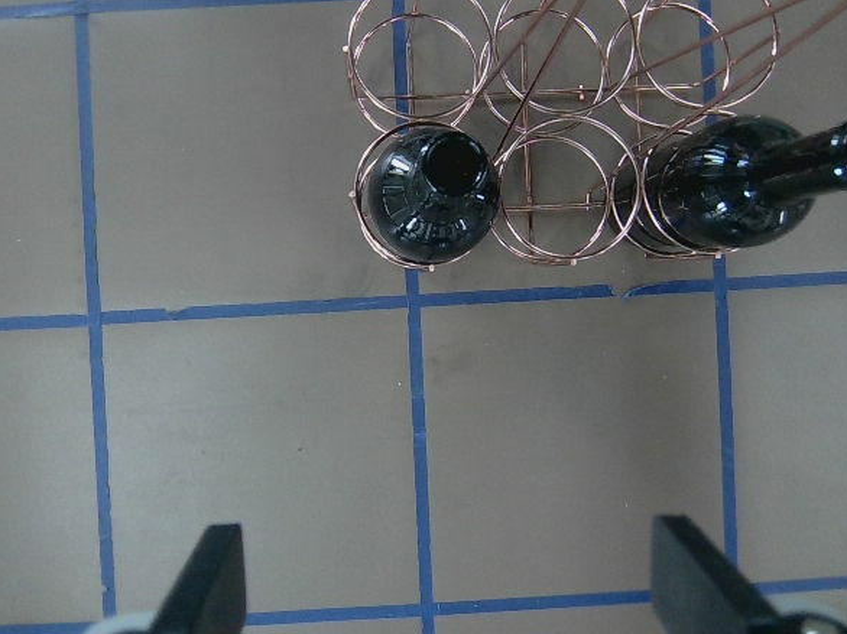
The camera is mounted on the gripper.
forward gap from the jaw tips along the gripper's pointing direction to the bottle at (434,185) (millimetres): 108
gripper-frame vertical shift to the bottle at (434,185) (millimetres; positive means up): 89
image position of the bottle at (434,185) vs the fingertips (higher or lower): higher
